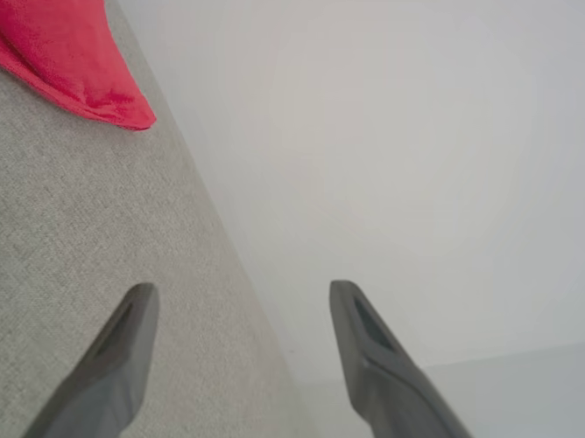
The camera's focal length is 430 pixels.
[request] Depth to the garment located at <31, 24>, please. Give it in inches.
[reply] That's 6.8 inches.
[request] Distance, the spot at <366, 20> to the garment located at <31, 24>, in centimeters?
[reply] It's about 38.5 centimeters.
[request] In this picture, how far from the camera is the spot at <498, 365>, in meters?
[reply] I'd estimate 0.783 meters.
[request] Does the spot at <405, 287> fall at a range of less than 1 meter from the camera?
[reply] yes
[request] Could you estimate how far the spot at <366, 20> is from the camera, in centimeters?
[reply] About 47.9 centimeters from the camera.
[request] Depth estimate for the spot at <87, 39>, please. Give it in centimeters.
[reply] I'd say 19.9 centimeters.
